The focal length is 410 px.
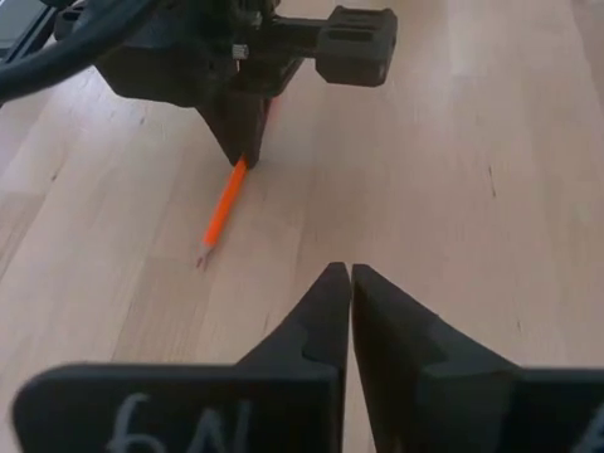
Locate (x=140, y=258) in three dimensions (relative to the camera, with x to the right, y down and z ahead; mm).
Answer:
(-100, 20, 255)

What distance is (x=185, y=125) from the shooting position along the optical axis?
0.312m

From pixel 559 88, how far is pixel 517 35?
0.207ft

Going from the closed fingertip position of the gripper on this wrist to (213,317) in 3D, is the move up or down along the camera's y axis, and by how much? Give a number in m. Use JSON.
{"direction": "down", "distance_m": 0.032}

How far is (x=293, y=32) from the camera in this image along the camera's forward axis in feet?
0.686

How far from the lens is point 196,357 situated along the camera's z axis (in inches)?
8.56

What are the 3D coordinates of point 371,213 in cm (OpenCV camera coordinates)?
(4.2, -0.8, 24.8)

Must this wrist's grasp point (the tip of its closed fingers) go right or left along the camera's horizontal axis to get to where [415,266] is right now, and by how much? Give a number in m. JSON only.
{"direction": "right", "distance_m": 0.050}

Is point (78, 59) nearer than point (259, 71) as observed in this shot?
Yes

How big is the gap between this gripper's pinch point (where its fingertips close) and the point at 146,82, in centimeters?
13.3

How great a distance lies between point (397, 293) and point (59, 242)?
0.840ft

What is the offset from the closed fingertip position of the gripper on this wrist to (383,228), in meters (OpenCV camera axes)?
(0.035, -0.017, 0.132)

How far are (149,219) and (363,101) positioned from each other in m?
0.171

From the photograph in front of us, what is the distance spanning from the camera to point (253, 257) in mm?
244

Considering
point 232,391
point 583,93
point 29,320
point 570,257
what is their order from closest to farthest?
point 232,391 → point 570,257 → point 29,320 → point 583,93

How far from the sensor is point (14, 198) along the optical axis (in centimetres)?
29.8

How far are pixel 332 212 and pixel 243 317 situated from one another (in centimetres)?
8.2

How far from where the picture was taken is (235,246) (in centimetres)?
25.0

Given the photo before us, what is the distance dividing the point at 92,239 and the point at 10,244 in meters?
0.060

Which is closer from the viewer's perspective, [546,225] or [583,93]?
[546,225]

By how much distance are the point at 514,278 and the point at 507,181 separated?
0.211ft

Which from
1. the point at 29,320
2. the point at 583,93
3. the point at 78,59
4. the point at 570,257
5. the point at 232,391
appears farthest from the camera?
the point at 583,93

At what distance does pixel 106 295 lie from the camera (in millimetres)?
245

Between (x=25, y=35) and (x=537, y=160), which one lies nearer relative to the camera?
(x=537, y=160)

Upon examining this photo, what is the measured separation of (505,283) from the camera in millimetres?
214

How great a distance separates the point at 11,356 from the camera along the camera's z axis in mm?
233

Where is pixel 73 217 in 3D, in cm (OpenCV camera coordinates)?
(-15.5, -0.6, 28.0)
